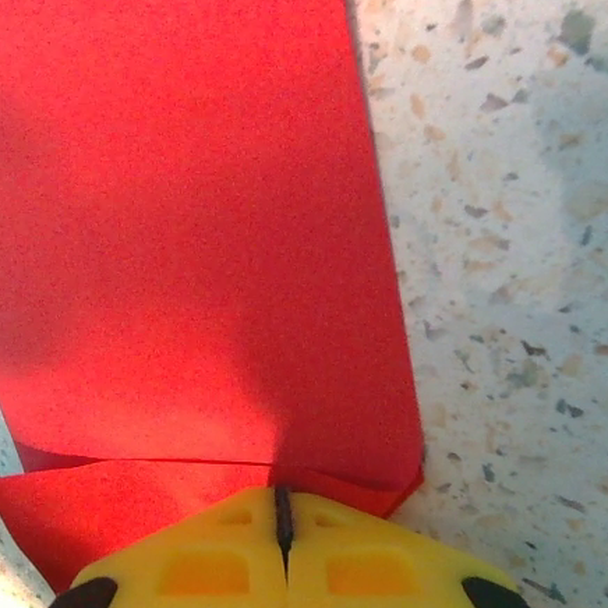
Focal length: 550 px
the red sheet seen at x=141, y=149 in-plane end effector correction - 2cm to the left; 6cm up
